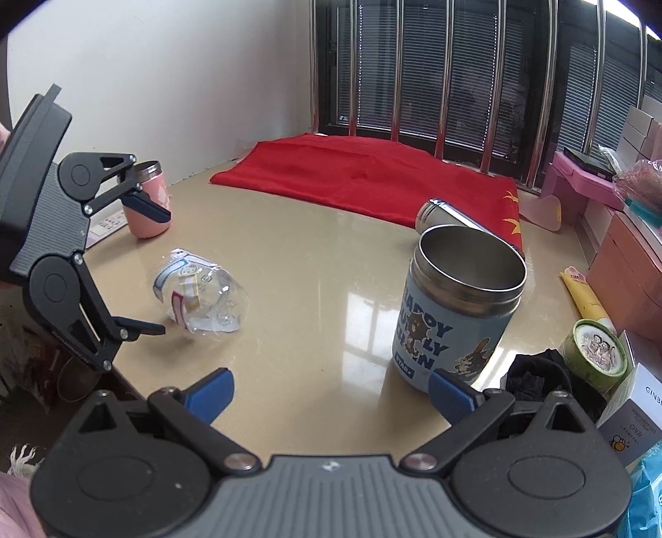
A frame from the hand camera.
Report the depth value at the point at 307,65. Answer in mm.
809
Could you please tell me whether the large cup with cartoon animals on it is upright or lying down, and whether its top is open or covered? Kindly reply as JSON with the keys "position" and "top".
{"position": "upright", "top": "open"}
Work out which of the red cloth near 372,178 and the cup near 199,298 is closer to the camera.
cup
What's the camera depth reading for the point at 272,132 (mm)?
888
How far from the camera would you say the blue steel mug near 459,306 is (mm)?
166
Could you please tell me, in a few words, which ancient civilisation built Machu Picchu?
The Inca civilisation
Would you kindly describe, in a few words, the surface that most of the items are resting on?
A glossy beige tabletop
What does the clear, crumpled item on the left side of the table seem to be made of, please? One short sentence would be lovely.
It seems to be made of thin, transparent plastic.
